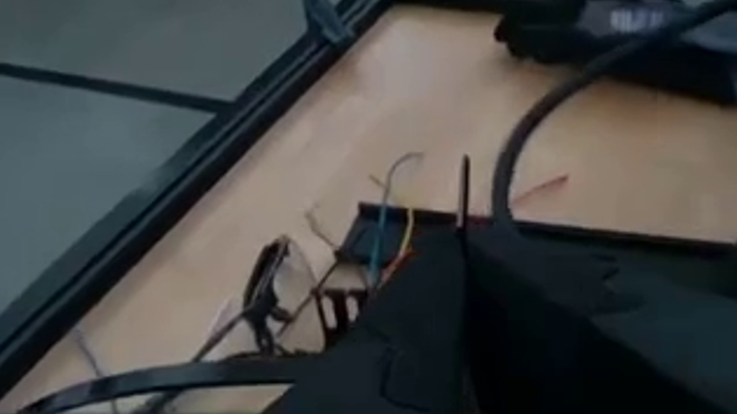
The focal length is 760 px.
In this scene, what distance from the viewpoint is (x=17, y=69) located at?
2.612 meters

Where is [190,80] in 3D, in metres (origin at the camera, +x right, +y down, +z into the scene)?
(-0.561, -0.403, 2.397)

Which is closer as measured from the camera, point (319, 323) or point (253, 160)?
point (319, 323)

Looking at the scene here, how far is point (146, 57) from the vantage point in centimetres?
256.4

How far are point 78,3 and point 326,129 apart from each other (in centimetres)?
270.2

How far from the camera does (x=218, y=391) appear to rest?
0.438 meters

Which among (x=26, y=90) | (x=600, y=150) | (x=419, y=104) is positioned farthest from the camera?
(x=26, y=90)

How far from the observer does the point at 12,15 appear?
298.1 cm

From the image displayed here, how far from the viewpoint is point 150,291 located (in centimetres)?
51.1

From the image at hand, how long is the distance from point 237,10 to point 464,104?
7.499 ft

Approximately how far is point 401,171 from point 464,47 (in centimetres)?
19.4

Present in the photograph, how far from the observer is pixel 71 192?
2036 millimetres

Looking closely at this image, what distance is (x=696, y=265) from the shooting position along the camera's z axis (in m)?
0.452

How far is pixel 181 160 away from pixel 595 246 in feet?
1.043

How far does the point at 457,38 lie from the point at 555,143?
0.638ft

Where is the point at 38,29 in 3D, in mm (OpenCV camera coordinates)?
(-1243, -674, 2848)

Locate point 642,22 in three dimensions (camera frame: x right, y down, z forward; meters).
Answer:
(0.227, -0.153, 0.607)

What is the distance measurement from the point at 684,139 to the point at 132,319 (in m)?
0.408

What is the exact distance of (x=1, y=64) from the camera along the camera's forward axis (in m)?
2.660

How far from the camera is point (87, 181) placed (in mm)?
2063

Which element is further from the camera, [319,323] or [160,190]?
[160,190]

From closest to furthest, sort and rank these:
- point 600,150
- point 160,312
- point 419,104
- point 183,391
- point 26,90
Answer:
point 183,391 → point 160,312 → point 600,150 → point 419,104 → point 26,90
